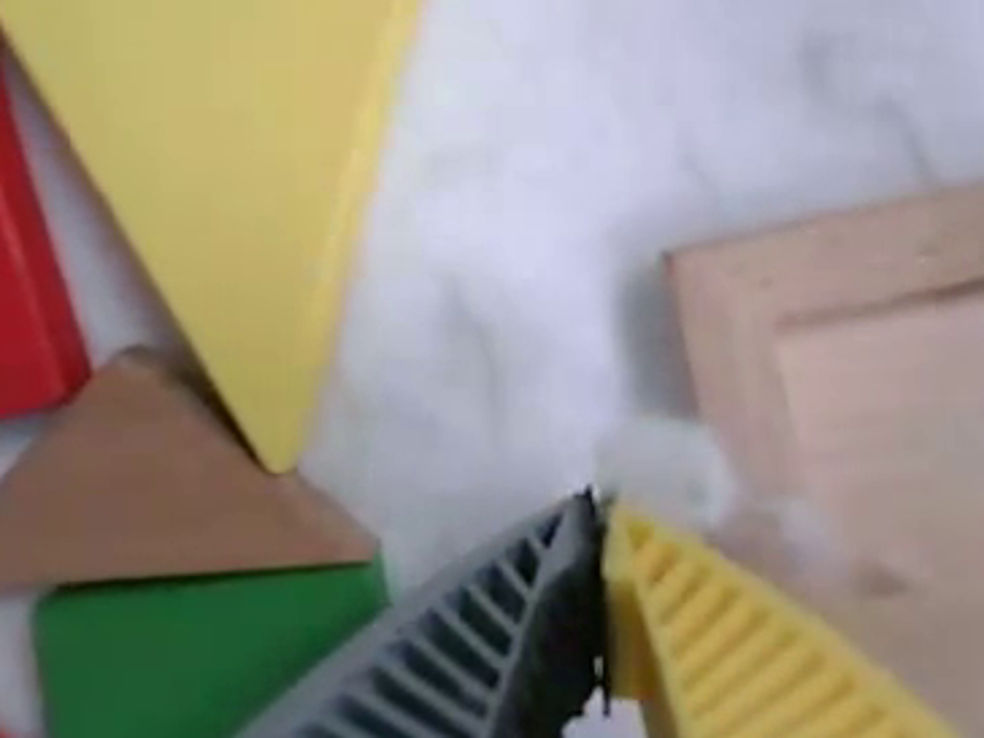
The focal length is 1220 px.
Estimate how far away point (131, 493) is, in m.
0.128
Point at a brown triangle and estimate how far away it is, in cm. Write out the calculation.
Pixel: (139, 485)
Edges: (124, 355), (142, 576)
Size in pixels = √((142 - 124)² + (576 - 355)²) = 222 px
Physical size ≈ 2.3 cm
Distance = focal length × physical size / size in pixels = 1220 × 2.3 / 222 = 12.6 cm
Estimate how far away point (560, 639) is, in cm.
10.9
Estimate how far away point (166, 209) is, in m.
0.125
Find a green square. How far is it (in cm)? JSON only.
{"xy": [155, 671], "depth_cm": 12.9}
